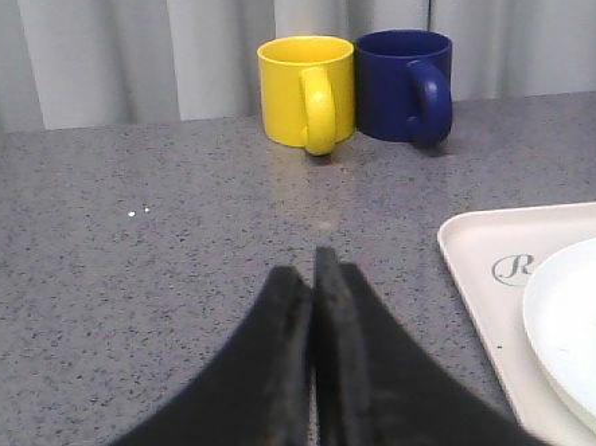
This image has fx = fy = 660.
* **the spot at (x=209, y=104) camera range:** 0.673 metres
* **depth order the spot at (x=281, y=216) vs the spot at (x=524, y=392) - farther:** the spot at (x=281, y=216)
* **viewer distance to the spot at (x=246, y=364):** 0.085 metres
